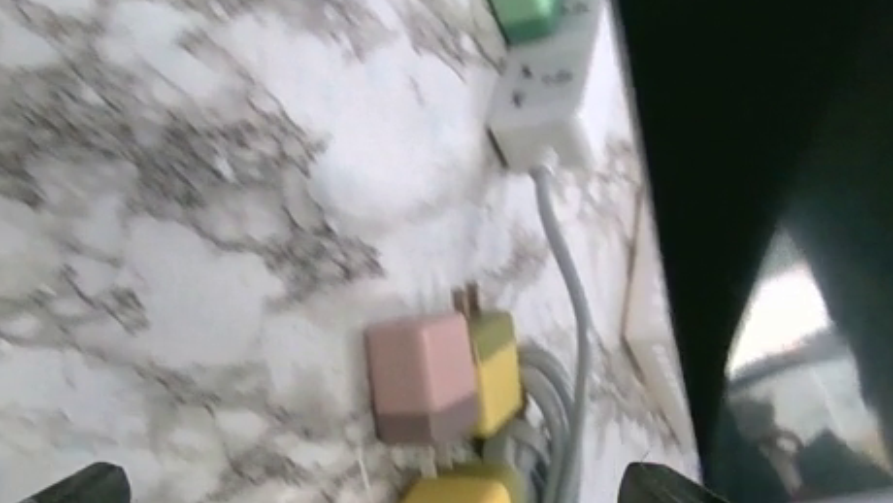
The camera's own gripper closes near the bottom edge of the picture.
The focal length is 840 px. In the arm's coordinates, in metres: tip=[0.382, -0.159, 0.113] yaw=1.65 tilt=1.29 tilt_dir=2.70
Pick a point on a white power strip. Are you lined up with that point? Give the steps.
White power strip: at (558, 94)
Where the gripper would land if lowered straight down: (31, 479)
Error right in the picture ≈ 0.237 m
Error up in the picture ≈ 0.180 m
Picture right, in the arm's axes = (cos(yaw), sin(yaw)) = (cos(1.65), sin(1.65)) = (-0.079, 0.997)
Picture up, in the arm's axes = (-sin(yaw), cos(yaw)) = (-0.997, -0.079)
Move = error right * picture right + error up * picture up = 0.237 * (-0.079, 0.997) + 0.180 * (-0.997, -0.079) = (-0.198, 0.222) m
Goal = tip + move = (0.382, -0.159) + (-0.198, 0.222) = (0.184, 0.063) m
Distance to move = sqrt((-0.198)^2 + 0.222^2) = 0.297 m
Lined up (within 0.02 m)? 0.297 >= 0.02, so no
